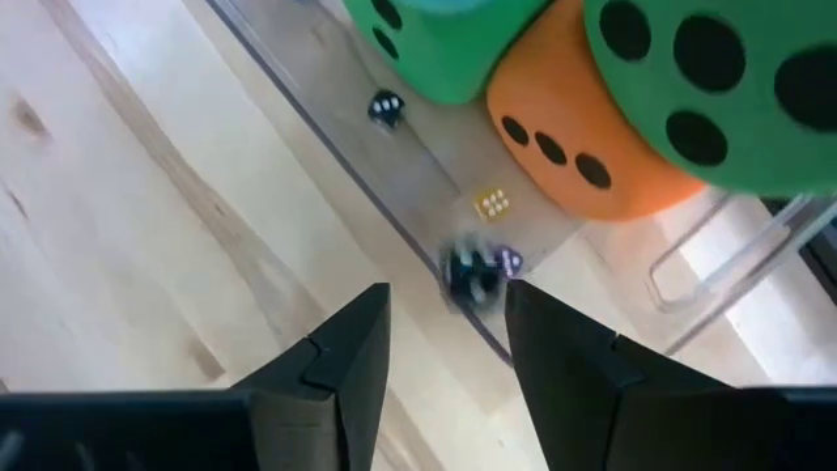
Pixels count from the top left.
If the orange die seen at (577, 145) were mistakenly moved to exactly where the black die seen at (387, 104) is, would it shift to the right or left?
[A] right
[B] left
B
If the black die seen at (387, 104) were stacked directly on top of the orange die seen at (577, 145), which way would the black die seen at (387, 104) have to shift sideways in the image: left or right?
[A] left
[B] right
B
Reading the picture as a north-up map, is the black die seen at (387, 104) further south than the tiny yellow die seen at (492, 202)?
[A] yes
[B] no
B
